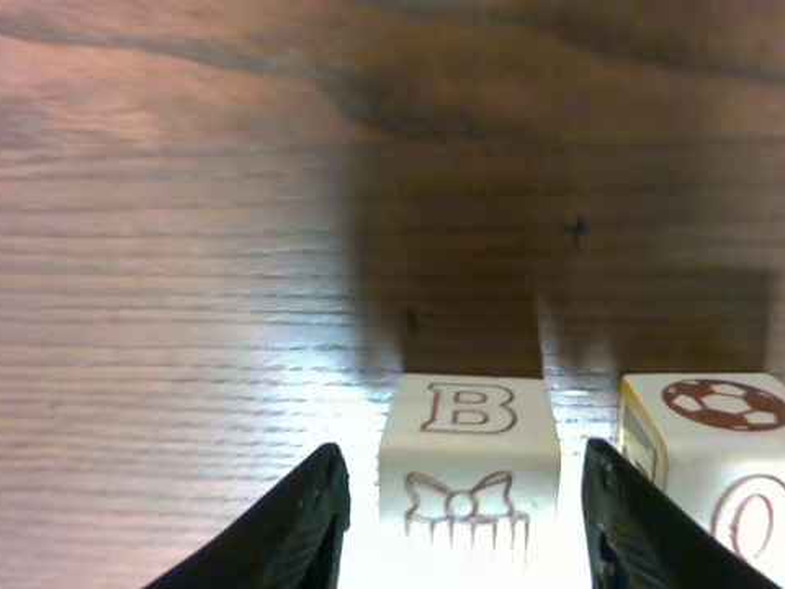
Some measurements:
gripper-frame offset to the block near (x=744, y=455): 1.8in to the right, 0.5in up and 0.3in back.
